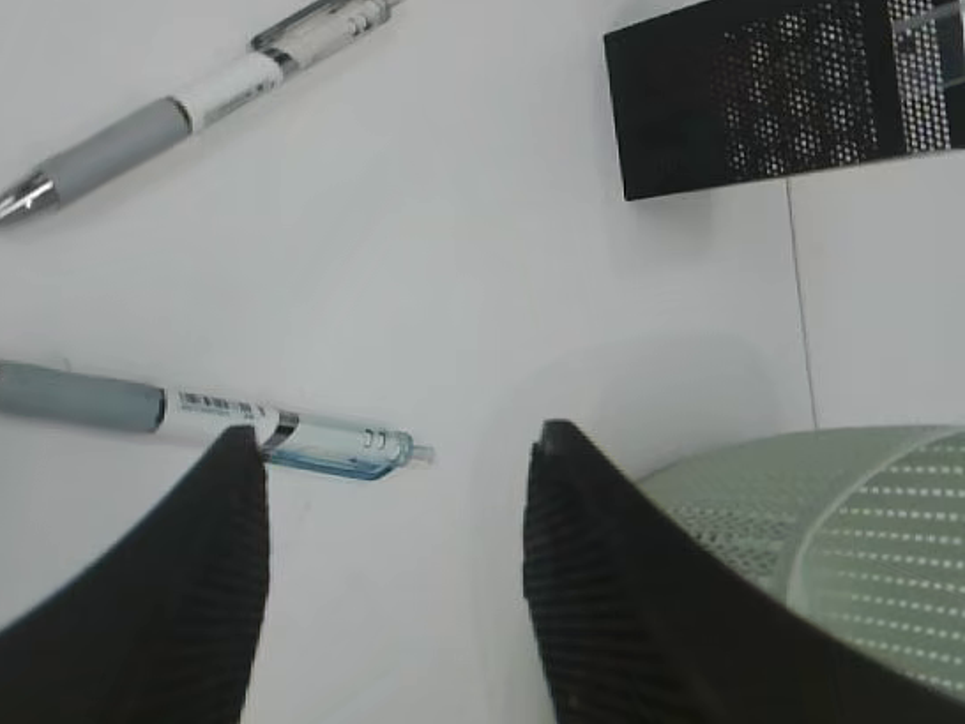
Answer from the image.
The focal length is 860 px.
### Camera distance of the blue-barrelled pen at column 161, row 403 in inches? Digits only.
8.4

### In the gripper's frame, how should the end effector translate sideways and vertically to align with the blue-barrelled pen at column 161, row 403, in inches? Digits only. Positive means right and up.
[-2.2, -1.8]

